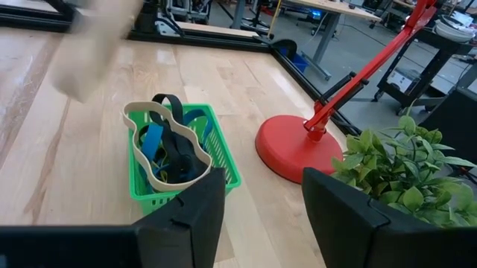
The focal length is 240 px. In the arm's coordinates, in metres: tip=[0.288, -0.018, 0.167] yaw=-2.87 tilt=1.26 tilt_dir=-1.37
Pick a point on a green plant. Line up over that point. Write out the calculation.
Green plant: at (390, 166)
Where the gripper would land: below the picture
Gap right in the picture ≈ 0.157 m
Gap up in the picture ≈ 0.094 m
Picture right, in the arm's axes = (cos(yaw), sin(yaw)) = (cos(-2.87), sin(-2.87)) = (-0.963, -0.268)
Picture up, in the arm's axes = (-sin(yaw), cos(yaw)) = (0.268, -0.963)
Move = gap right · picture right + gap up · picture up = 0.157 · (-0.963, -0.268) + 0.094 · (0.268, -0.963) = (-0.126, -0.133) m
Target = tip + move = (0.288, -0.018) + (-0.126, -0.133) = (0.162, -0.151) m
Distance to move = √((-0.126)² + (-0.133)²) = 0.183 m
Lined up before moving (within 0.02 m)? 0.183 ≥ 0.02, so no
